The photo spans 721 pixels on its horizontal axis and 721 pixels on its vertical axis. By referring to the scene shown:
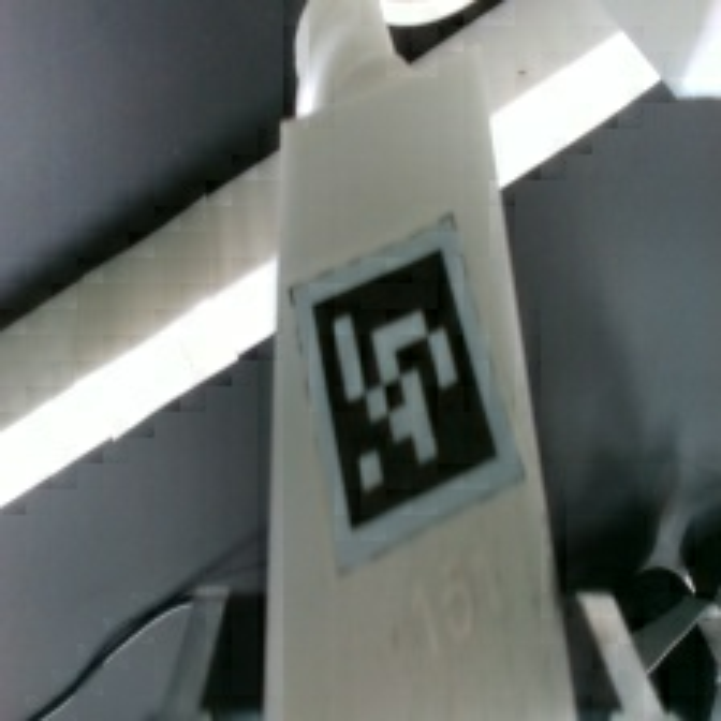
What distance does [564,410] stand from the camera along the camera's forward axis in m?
0.334

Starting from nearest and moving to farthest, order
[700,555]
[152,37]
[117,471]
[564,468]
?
[152,37] < [117,471] < [564,468] < [700,555]

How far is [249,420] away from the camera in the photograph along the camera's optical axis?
261 millimetres

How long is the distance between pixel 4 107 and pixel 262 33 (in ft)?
0.271

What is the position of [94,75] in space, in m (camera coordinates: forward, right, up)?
(0.165, -0.087, 0.051)

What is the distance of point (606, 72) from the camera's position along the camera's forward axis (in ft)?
0.577

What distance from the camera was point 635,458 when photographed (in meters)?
0.394

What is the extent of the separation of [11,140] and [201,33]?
0.065 meters

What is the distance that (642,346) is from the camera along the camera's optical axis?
1.061ft

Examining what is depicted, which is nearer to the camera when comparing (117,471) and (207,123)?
(207,123)

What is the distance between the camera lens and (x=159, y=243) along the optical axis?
7.59 inches

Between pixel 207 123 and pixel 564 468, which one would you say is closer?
pixel 207 123

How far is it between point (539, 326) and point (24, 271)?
24.4cm

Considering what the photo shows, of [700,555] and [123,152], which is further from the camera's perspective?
[700,555]

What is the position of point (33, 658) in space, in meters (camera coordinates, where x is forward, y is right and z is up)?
(0.312, -0.204, -0.105)

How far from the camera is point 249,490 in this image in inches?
11.32

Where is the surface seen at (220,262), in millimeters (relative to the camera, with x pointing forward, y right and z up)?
(181, -52, 19)

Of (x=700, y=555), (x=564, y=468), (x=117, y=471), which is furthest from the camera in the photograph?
(x=700, y=555)

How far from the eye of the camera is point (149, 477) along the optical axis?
0.263m

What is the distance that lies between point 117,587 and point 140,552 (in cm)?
2.4

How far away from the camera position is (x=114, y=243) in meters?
0.194

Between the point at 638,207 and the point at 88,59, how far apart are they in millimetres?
249
